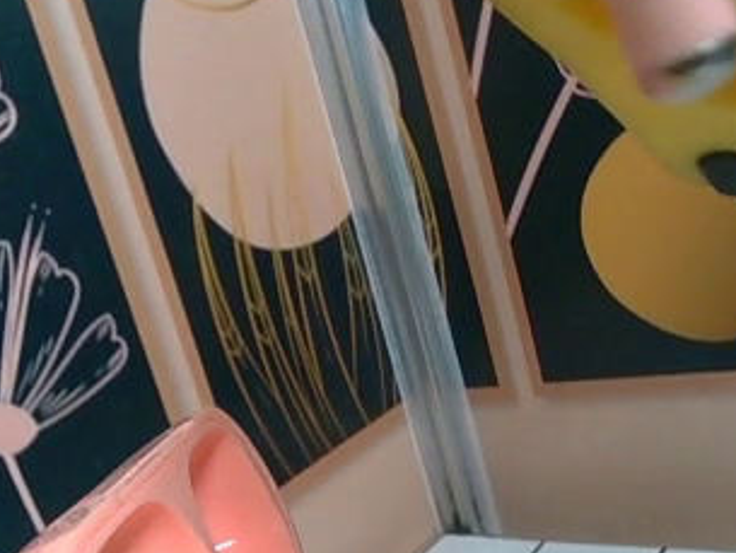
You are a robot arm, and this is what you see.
Can you tell how far the surface at (x=228, y=257) is from the camera?
Answer: 70.1 centimetres
what depth is the surface at (x=522, y=460) at
Answer: 83.6 centimetres
Please verify whether the lens is less than 100 centimetres from the surface at (x=520, y=368).
Answer: yep
closer one? the surface at (x=228, y=63) / the surface at (x=78, y=213)
Answer: the surface at (x=78, y=213)
camera to the surface at (x=259, y=380) distance pls
Answer: 70.9 centimetres
What's the spatial distance between the surface at (x=522, y=460) and the surface at (x=78, y=213)?
Answer: 44.3 centimetres
If I'm looking through this camera, how far away is the surface at (x=211, y=387)?
Answer: 67.1 centimetres
